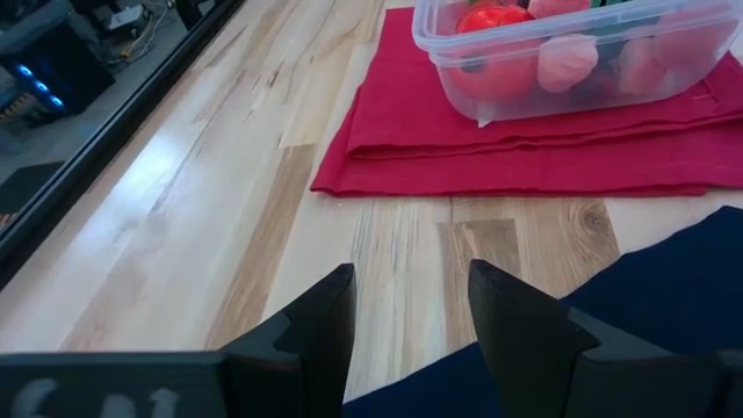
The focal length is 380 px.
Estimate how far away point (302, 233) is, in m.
0.230
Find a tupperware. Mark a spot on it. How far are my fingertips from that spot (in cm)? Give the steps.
Where the fingertips would meet: at (409, 278), depth ≈ 11.0 cm
Tupperware: at (687, 29), depth ≈ 17.2 cm
Forward = object depth − fingertip depth = 17.2 − 11.0 = 6.2 cm
Right of the fingertips ≈ 13.5 cm
Down from the fingertips ≈ -10.4 cm
Total distance = √(forward² + right² + down²) = √(6.2² + 13.5² + (-10.4)²) = 18.1 cm
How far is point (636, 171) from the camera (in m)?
0.191
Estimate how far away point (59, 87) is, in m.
2.560
